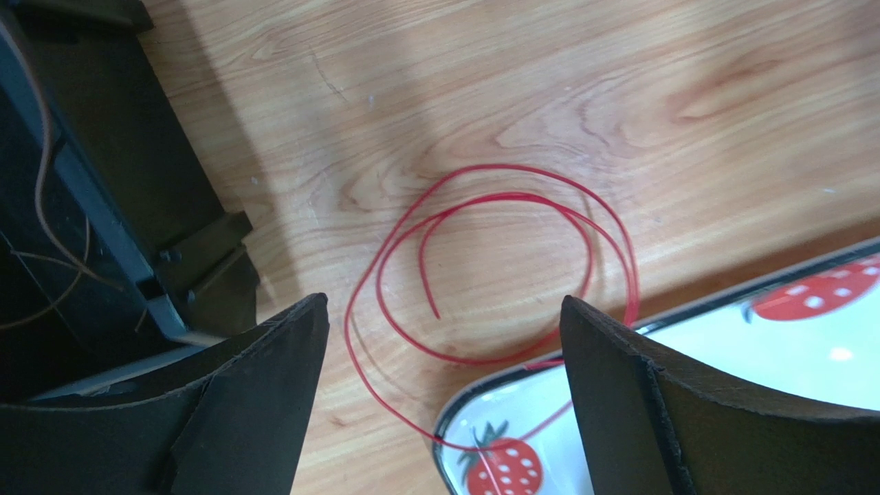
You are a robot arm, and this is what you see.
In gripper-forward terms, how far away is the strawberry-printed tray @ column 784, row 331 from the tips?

approximately 4.1 centimeters

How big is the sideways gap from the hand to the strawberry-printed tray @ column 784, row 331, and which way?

right by 18.3 centimeters

